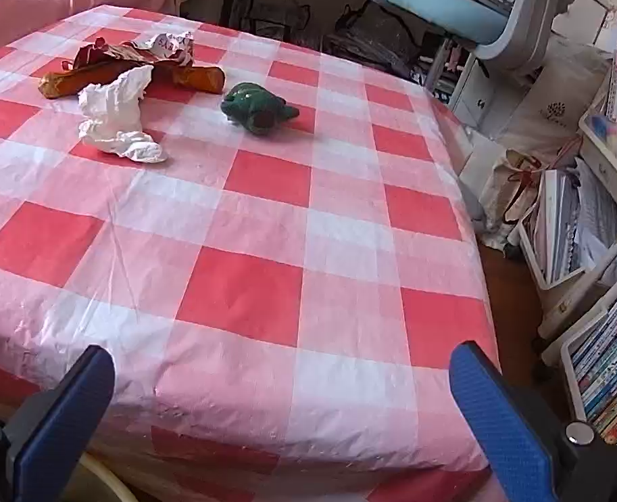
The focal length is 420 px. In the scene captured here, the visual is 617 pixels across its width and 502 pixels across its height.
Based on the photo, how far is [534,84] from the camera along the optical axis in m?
0.802

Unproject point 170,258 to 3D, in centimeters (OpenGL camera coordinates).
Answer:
(-6.9, -0.4, -20.2)

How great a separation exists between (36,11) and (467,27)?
0.708 meters

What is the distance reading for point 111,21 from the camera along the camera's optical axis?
43.5 cm

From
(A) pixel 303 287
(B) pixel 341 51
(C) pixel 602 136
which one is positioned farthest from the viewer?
(B) pixel 341 51

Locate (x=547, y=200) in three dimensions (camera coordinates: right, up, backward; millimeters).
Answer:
(549, 109, -838)

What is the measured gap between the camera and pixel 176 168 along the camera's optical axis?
25.9 cm

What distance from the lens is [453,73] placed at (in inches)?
56.08

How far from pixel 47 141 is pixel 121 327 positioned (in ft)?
0.547

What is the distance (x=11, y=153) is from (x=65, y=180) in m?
0.055

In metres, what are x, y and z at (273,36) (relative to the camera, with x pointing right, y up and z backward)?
(-0.117, 0.760, -1.340)

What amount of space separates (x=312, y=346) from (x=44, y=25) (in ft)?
1.678

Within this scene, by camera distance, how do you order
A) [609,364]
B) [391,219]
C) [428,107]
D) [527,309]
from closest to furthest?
[391,219], [428,107], [609,364], [527,309]

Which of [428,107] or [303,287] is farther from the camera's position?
[428,107]

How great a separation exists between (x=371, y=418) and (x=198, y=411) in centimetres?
7.2

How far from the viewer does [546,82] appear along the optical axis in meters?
0.783

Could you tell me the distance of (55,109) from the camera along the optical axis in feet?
0.893

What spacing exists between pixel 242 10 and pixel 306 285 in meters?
1.532

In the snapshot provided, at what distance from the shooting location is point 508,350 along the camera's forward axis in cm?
83.5

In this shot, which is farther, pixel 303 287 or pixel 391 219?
pixel 391 219

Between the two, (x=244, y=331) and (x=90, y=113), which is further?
(x=90, y=113)

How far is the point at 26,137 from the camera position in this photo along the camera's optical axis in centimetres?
23.8

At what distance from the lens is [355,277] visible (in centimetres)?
22.8
